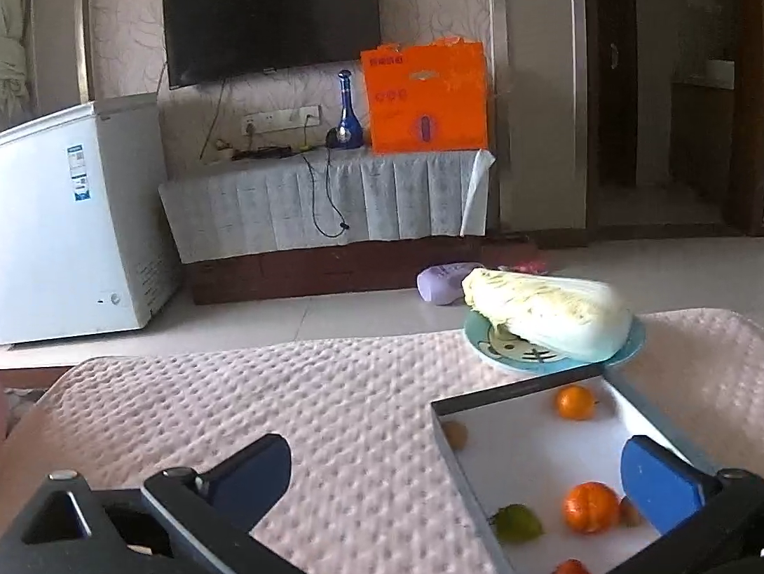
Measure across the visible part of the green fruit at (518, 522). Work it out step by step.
True size ≈ 3.1 cm
Opposite edges: (495, 535), (536, 514)
Apparent size = √((536 − 495)² + (535 − 514)²) = 46 px
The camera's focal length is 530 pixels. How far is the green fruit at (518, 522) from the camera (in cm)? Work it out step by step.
Depth = focal length × true size ÷ apparent size = 530 × 3.1 ÷ 46 = 35.7 cm
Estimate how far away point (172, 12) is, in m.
1.665
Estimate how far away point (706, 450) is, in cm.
42.3
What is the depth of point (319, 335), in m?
1.653
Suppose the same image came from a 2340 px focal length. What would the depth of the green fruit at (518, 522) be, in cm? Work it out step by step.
Depth = focal length × true size ÷ apparent size = 2340 × 3.1 ÷ 46 = 157.7 cm
